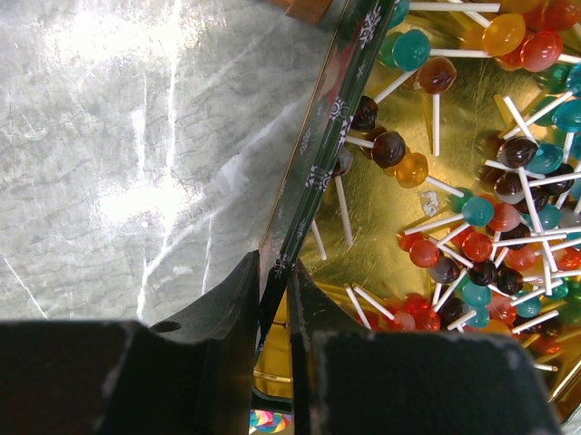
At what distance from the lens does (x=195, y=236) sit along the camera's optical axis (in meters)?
0.170

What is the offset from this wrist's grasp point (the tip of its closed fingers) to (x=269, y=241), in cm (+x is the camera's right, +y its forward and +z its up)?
(-0.3, 0.2, 0.8)

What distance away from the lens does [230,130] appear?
0.152 metres

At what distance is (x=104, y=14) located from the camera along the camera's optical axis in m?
0.129

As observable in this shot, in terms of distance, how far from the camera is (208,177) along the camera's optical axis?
6.26 inches

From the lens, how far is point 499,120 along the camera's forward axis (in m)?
0.159

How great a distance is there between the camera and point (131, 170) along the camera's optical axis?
15.3 cm

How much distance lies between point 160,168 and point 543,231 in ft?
0.600

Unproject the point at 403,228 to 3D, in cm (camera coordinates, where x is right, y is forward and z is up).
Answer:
(5.7, 17.7, -0.4)

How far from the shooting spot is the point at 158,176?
156mm

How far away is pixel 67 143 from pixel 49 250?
53 millimetres

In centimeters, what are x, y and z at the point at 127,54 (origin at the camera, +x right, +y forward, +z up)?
(-6.2, 13.5, 6.3)

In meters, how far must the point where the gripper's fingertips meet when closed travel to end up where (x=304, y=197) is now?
0.046

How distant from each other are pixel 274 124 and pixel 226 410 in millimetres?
115

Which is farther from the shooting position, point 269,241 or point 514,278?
point 514,278

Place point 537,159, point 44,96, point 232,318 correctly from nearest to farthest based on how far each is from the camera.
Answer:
1. point 232,318
2. point 44,96
3. point 537,159

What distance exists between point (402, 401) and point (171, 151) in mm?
144

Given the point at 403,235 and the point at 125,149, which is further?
the point at 403,235

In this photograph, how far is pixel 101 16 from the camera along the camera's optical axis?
0.129 meters

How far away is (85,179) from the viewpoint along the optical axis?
0.152m

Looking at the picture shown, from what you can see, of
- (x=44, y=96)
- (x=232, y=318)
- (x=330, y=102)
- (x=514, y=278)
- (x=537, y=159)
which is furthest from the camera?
(x=514, y=278)

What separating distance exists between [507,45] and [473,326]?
14.3cm

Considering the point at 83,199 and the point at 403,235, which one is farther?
the point at 403,235

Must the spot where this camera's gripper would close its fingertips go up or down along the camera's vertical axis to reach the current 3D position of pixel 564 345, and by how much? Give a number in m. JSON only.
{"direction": "down", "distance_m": 0.054}

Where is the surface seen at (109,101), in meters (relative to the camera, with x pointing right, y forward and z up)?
(-0.072, 0.141, 0.047)

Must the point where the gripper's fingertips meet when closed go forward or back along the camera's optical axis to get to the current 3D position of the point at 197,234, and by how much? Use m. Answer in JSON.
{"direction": "forward", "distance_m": 0.020}

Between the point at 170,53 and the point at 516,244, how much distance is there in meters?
0.182
